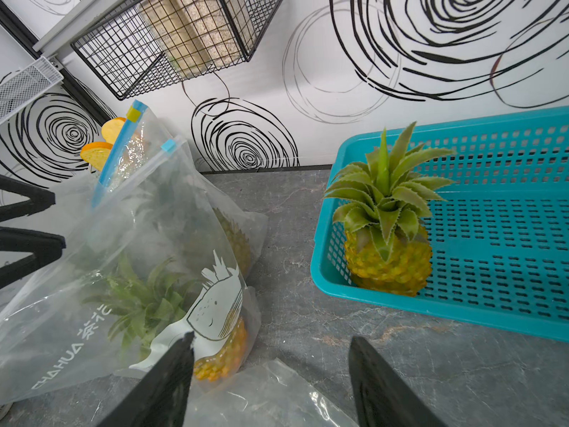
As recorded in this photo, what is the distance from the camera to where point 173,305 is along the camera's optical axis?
10.14 inches

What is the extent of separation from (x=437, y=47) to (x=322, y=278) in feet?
1.152

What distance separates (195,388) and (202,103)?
550mm

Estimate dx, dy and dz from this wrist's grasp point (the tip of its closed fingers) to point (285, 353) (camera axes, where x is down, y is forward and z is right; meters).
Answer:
(0.141, 0.256, 0.006)

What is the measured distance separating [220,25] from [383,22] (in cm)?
24.8

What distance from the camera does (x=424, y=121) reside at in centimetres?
44.3

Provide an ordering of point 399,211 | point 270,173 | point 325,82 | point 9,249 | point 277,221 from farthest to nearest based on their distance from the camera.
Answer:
point 270,173
point 277,221
point 325,82
point 399,211
point 9,249

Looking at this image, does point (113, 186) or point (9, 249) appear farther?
point (113, 186)

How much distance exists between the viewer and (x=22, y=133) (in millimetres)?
569

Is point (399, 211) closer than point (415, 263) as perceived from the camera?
Yes

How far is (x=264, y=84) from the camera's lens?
19.10 inches

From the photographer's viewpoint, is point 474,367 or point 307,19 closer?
point 474,367

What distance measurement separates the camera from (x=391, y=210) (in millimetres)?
227

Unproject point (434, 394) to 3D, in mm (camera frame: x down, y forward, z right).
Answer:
(187, 275, 166)

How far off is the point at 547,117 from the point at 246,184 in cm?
52.5

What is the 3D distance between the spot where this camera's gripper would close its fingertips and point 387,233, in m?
0.143

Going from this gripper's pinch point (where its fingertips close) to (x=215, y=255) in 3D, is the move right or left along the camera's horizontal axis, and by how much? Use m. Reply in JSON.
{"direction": "left", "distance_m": 0.081}

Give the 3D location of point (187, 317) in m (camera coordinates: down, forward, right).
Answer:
(0.101, 0.242, -0.101)

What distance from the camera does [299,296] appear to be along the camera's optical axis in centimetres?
39.4

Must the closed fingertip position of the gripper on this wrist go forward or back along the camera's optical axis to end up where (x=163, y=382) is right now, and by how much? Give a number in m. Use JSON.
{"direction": "back", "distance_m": 0.028}

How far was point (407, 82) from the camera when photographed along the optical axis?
40.4cm

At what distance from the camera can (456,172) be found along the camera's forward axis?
38.4cm

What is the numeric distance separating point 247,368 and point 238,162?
1.635 feet

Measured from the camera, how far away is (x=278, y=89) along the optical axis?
1.591ft

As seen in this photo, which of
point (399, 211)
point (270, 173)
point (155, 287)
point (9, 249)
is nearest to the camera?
point (9, 249)

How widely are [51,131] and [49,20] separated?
0.819 ft

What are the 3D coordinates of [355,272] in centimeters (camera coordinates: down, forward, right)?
(6.9, 30.8, 8.8)
